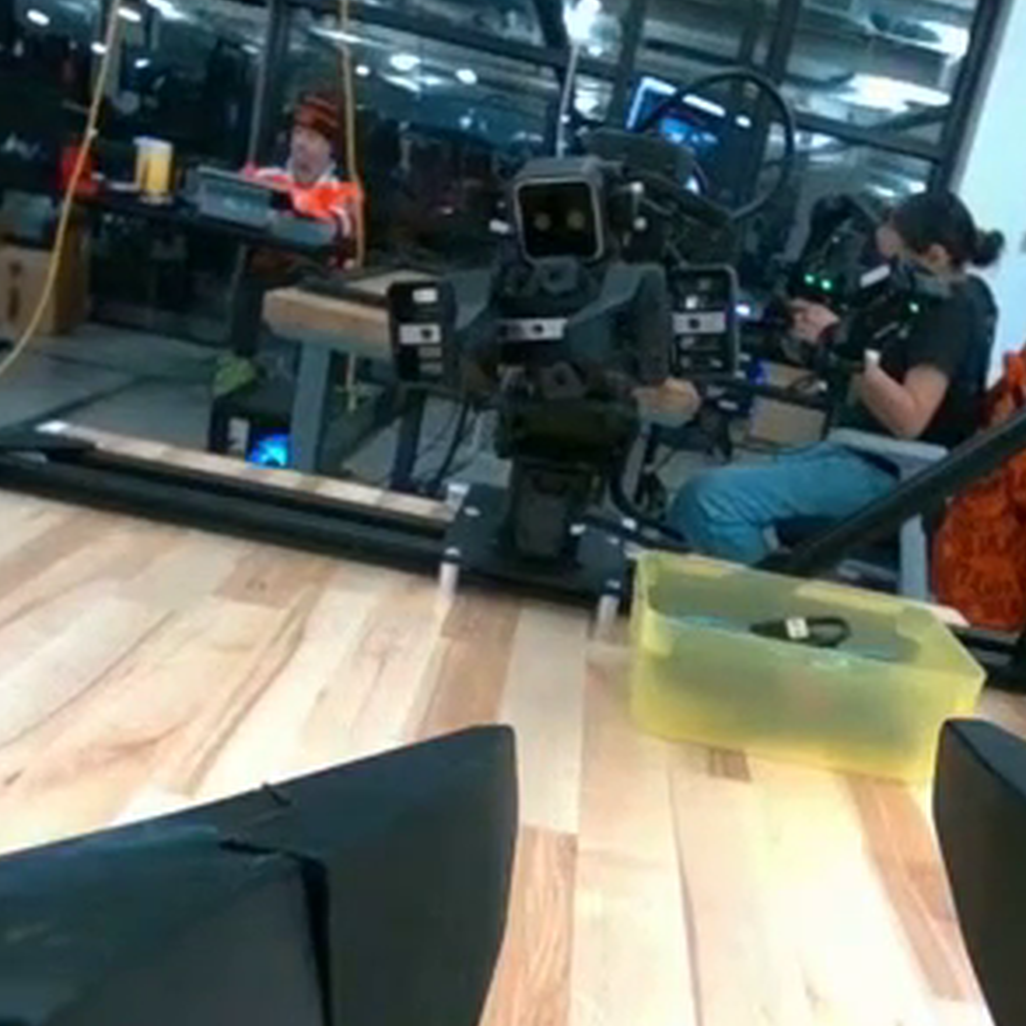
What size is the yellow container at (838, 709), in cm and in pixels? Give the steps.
True span: about 18.6 cm
Edge pixels: (635, 639), (976, 703)
Apparent span = sqrt((976 - 635)^2 + (703 - 639)^2) = 347 px
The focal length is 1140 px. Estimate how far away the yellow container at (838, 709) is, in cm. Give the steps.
Depth = focal length * true span / apparent span = 1140 * 18.6 / 347 = 61.1 cm
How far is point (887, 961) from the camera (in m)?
0.45
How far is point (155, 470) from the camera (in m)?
0.81
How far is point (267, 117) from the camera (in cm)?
422.2
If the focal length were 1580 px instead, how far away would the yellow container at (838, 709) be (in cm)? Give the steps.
Depth = focal length * true span / apparent span = 1580 * 18.6 / 347 = 84.7 cm
